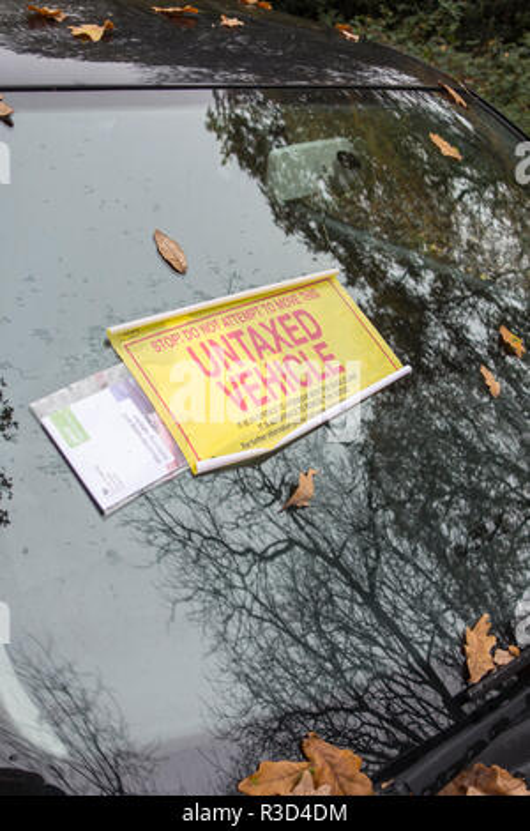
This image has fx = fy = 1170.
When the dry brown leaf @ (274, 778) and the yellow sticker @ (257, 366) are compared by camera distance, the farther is the yellow sticker.
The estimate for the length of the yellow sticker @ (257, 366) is 0.28 m.
